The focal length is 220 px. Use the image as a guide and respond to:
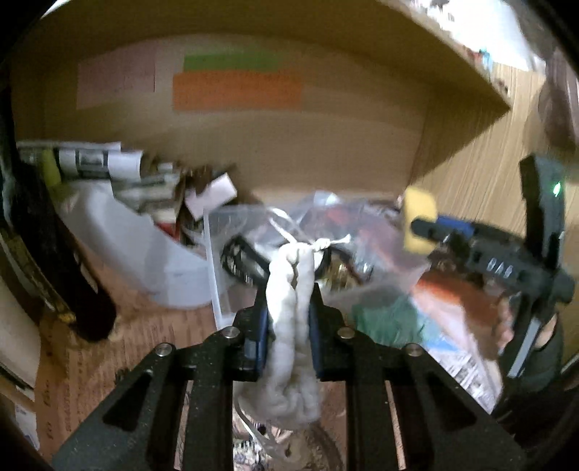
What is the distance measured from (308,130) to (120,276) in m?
0.357

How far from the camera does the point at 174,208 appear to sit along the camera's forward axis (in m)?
0.259

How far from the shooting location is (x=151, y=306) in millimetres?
197

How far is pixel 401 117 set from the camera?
392mm

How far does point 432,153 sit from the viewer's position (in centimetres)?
41.3

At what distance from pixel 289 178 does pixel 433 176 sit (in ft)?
1.095

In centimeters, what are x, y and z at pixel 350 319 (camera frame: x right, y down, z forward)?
(6.4, 8.8, 21.2)

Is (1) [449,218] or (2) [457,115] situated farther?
(2) [457,115]

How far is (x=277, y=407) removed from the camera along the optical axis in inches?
2.84

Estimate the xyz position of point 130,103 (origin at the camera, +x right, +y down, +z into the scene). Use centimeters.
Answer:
(-24.2, -19.8, 22.9)

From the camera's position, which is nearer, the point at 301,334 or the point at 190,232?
the point at 301,334

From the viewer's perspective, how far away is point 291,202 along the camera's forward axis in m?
0.440

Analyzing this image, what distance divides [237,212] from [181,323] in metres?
0.156

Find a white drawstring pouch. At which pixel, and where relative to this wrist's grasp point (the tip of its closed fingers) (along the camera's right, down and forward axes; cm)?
[290, 312], offset (0.1, -0.1, -3.8)

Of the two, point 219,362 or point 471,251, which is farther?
point 471,251

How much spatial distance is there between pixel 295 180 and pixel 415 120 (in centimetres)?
32.1

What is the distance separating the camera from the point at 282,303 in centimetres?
9.3

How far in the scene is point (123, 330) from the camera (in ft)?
0.613
